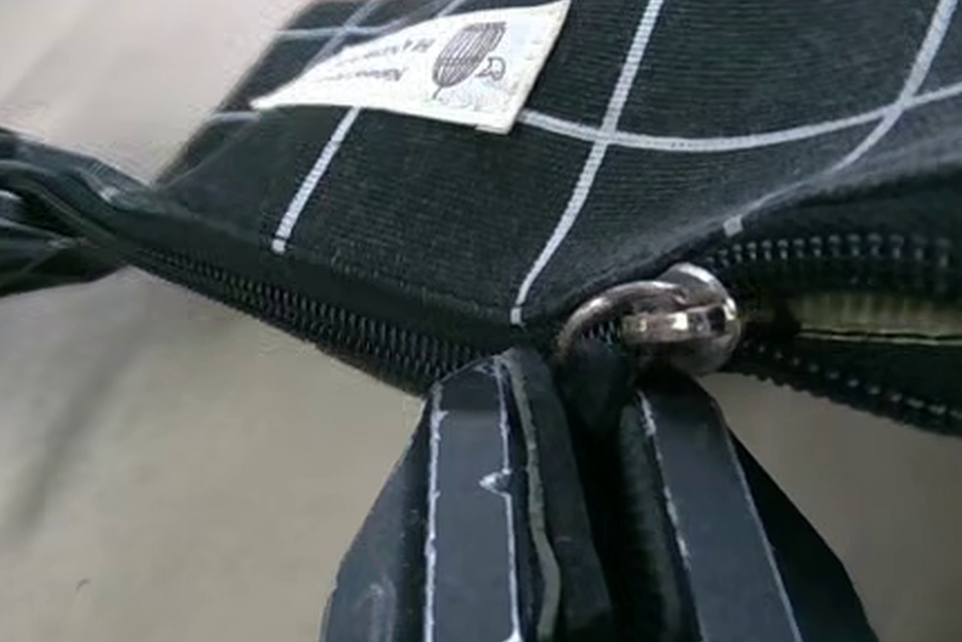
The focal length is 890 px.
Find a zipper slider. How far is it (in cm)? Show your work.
Position in the image: (681, 318)
Endpoints: (579, 308), (742, 324)
Span in pixels = sqrt((742 - 579)^2 + (324 - 308)^2) = 164 px
Physical span ≈ 1.4 cm
Distance from the camera = focal length * physical span / span in pixels = 890 * 1.4 / 164 = 7.6 cm
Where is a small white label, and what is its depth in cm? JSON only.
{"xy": [457, 70], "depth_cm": 13.5}
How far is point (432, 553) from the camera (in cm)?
6.0
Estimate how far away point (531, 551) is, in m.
0.062
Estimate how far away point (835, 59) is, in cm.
10.6
